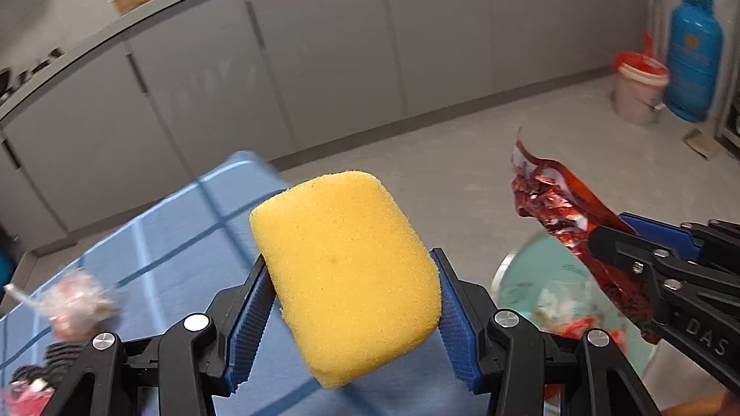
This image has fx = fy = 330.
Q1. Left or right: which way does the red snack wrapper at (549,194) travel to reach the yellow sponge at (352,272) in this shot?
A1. left

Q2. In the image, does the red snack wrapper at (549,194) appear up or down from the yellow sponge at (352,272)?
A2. up

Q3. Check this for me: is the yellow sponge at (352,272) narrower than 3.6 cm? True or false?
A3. False

